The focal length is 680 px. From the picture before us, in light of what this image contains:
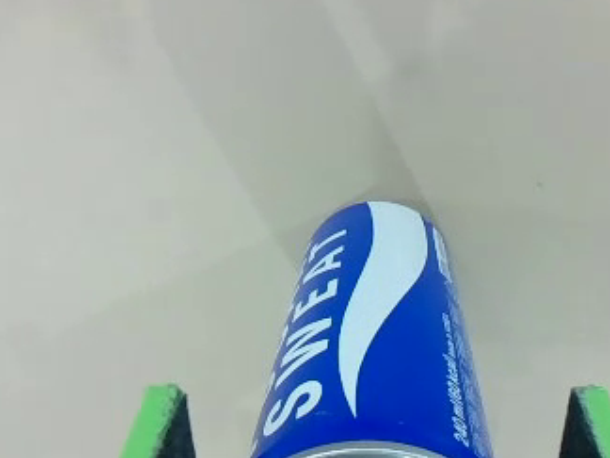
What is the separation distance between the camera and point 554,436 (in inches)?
10.28

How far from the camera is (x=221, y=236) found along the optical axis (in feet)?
0.801

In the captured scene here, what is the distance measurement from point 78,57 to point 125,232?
66 mm

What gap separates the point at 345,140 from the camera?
227mm

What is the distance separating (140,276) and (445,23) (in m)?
0.143

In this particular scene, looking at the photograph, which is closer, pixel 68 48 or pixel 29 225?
pixel 68 48

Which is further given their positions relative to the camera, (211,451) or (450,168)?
(211,451)

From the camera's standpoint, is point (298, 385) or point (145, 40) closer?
point (298, 385)

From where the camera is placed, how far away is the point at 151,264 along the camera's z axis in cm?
25.1

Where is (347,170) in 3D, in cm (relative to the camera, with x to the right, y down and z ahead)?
(1.4, -2.0, 23.1)

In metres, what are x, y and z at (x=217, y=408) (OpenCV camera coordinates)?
(-0.037, 0.073, 0.272)

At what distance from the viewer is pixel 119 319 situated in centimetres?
26.1

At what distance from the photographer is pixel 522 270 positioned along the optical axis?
0.237 meters

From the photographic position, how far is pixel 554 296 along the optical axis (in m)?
0.239

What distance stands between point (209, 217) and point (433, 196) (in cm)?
8.0

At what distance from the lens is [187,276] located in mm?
251

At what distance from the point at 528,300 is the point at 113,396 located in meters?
0.174

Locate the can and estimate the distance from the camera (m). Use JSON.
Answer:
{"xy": [377, 415], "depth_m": 0.118}
